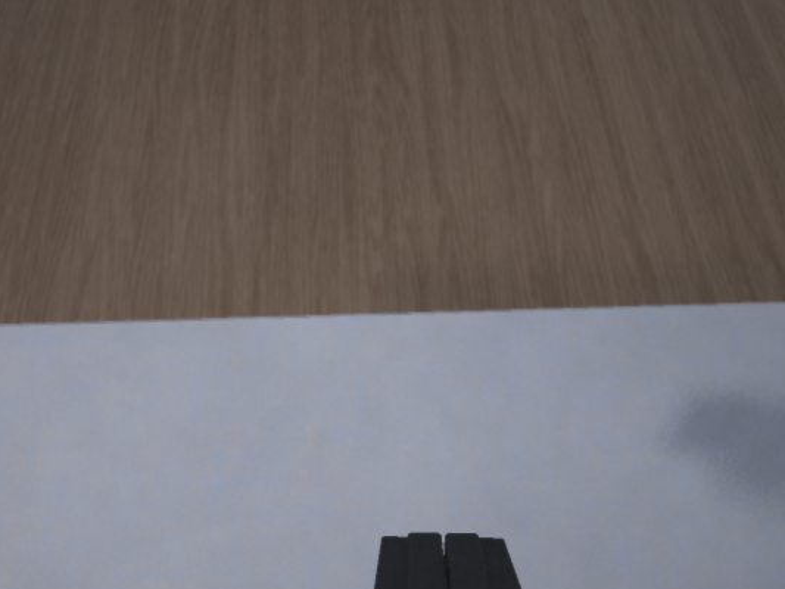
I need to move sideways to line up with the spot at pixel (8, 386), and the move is 163 millimetres to the left.
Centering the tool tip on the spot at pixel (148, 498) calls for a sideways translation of 103 millimetres to the left.
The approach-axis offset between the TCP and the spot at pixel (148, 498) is 80 millimetres.
